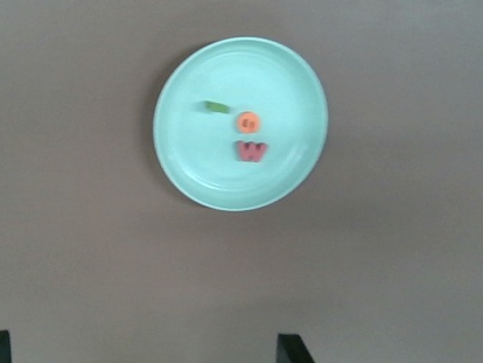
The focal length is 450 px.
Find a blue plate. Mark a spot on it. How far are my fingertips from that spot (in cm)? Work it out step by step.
Where the fingertips would meet: at (148, 343), depth ≈ 16.4 cm
Blue plate: at (257, 75), depth ≈ 51.0 cm
Ahead = object depth − fingertip depth = 51.0 − 16.4 = 34.6 cm
Right of the fingertips ≈ 10.0 cm
Down from the fingertips ≈ -17.7 cm
Total distance = √(ahead² + right² + down²) = √(34.6² + 10.0² + (-17.7)²) = 40.1 cm
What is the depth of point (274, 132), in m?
0.536
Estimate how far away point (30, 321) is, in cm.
58.4
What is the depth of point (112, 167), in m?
0.530
